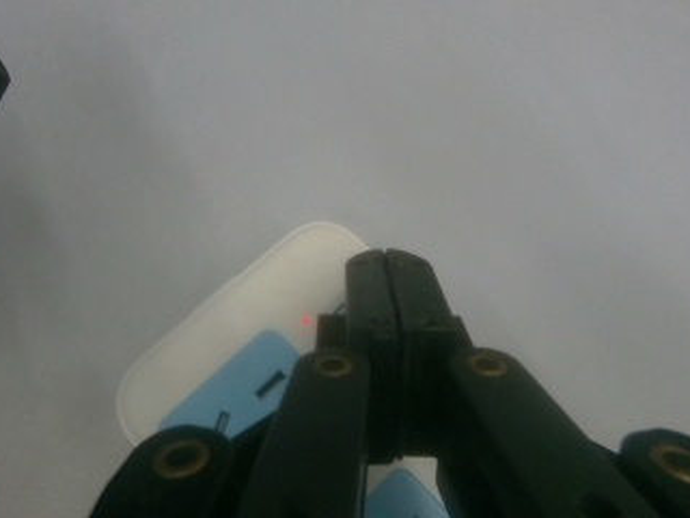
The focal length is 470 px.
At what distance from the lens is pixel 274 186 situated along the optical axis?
0.160 metres

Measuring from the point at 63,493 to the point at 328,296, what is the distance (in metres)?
0.087

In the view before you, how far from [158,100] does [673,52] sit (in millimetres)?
209

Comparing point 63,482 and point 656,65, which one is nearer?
point 63,482

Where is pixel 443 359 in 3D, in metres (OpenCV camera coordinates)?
(0.016, 0.017, 0.078)

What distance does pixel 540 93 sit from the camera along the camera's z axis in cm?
18.2

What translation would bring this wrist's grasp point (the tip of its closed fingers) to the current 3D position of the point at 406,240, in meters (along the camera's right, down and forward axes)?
(0.012, -0.013, 0.043)

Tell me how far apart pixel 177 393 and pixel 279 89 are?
0.117m

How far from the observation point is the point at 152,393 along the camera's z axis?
10.5cm

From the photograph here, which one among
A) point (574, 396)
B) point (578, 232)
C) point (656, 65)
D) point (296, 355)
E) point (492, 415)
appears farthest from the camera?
point (656, 65)

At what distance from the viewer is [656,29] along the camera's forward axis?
199 mm

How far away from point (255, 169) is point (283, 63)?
0.157 ft

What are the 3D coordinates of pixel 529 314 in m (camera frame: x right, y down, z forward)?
(0.059, 0.018, 0.150)

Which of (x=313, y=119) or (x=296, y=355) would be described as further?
(x=313, y=119)

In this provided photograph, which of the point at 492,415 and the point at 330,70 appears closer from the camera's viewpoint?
the point at 492,415

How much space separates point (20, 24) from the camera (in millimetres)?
177

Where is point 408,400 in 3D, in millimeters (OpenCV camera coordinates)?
(11, 24, 80)

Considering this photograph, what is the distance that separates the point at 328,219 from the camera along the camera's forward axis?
15.7cm

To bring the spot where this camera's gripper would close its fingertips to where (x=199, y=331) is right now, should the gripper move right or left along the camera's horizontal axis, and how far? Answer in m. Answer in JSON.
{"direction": "left", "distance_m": 0.043}

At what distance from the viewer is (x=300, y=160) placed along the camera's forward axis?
0.538ft

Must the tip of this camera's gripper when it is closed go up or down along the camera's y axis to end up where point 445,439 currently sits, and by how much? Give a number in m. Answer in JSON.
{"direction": "down", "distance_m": 0.022}

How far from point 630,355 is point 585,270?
0.029 meters

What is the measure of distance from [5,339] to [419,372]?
0.409 ft

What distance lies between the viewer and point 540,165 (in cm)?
17.0

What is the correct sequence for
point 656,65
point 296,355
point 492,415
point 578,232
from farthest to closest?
point 656,65 > point 578,232 > point 296,355 > point 492,415

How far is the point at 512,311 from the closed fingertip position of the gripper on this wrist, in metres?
0.059

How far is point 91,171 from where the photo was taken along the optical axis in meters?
0.157
